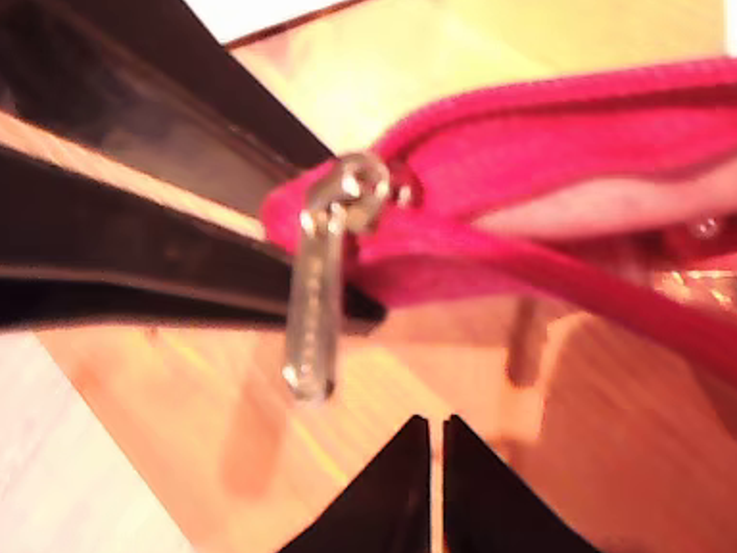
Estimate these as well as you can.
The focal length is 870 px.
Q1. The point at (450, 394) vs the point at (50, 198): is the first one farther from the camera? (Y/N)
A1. Y

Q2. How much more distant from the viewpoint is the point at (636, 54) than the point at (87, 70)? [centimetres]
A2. about 11.1 centimetres

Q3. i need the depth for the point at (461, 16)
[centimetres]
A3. about 26.8 centimetres

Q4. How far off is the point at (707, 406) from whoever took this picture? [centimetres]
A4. about 20.3 centimetres

